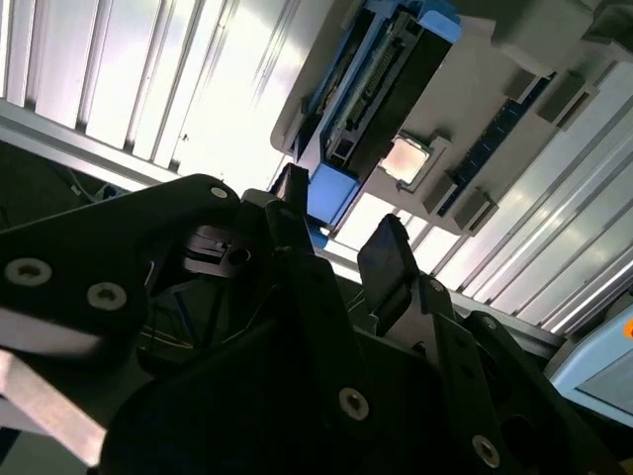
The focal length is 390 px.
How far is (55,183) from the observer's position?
125.1cm

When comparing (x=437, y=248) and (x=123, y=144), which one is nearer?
(x=123, y=144)

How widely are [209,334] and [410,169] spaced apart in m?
1.131

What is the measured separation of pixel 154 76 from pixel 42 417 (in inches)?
11.81

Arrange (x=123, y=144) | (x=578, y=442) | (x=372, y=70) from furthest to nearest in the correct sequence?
(x=123, y=144) → (x=372, y=70) → (x=578, y=442)

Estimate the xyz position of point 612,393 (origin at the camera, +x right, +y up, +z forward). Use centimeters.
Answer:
(36.0, -19.2, 46.9)

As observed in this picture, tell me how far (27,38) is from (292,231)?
1.020 feet

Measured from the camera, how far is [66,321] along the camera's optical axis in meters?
0.060

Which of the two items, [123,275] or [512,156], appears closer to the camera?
[123,275]

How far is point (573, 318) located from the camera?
452 millimetres

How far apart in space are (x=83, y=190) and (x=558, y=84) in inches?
52.54

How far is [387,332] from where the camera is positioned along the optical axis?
12.4 centimetres

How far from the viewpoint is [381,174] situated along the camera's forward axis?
0.343 metres

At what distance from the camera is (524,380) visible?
101 millimetres

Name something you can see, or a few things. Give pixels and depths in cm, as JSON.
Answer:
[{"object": "disk", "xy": [381, 83], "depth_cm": 16.2}]

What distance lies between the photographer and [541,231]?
38.7 cm

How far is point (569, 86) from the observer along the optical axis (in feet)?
0.968

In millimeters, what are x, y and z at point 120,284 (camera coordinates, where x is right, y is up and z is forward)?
(-35, -9, 70)
